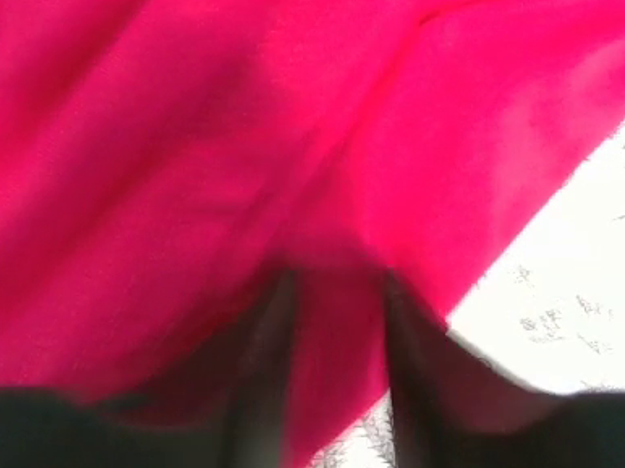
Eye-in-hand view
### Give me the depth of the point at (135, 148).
Maybe 13.8 centimeters.

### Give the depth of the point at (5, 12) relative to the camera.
Roughly 12.6 centimeters from the viewpoint.

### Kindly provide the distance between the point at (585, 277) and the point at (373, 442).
Around 7.5 centimeters, point to point.

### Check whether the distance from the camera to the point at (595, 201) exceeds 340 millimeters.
No

